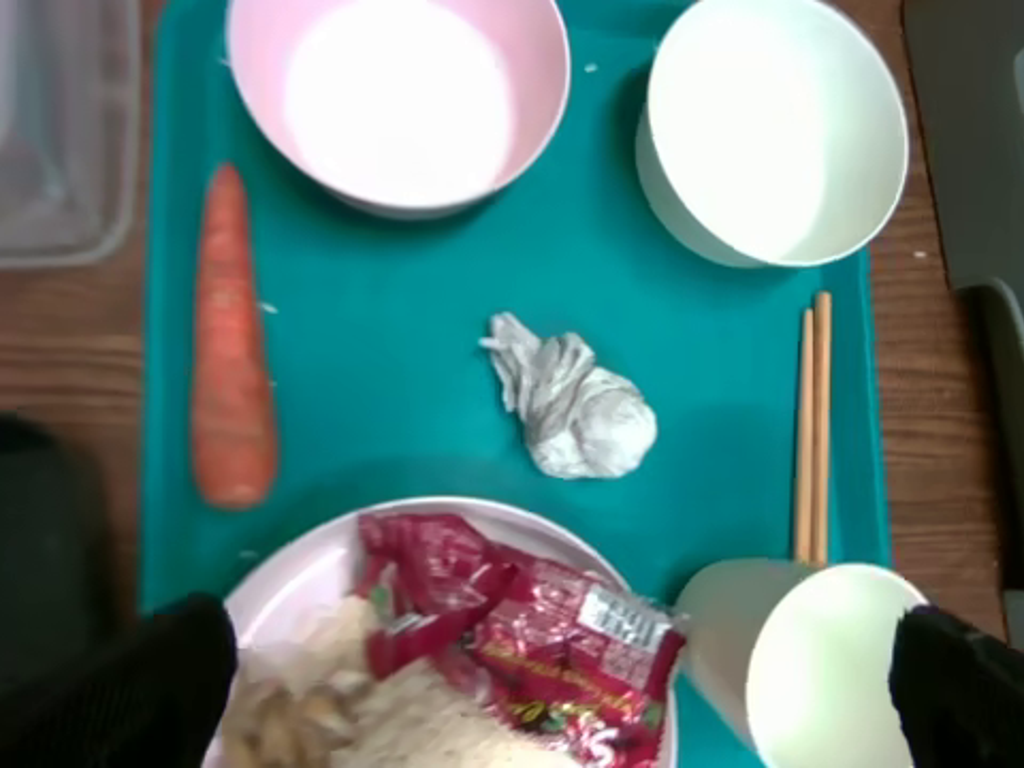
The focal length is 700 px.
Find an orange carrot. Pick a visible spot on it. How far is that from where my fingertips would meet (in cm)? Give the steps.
Where the fingertips would meet: pixel (558, 631), depth ≈ 9.5 cm
Orange carrot: pixel (231, 340), depth ≈ 24.6 cm
Forward = object depth - fingertip depth = 24.6 - 9.5 = 15.1 cm
Right of the fingertips ≈ -11.8 cm
Down from the fingertips ≈ -5.0 cm
Total distance = √(forward² + right² + down²) = √(15.1² + (-11.8)² + (-5.0)²) = 19.8 cm
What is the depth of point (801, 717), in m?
0.218
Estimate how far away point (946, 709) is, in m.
0.083
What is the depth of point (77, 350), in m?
0.254
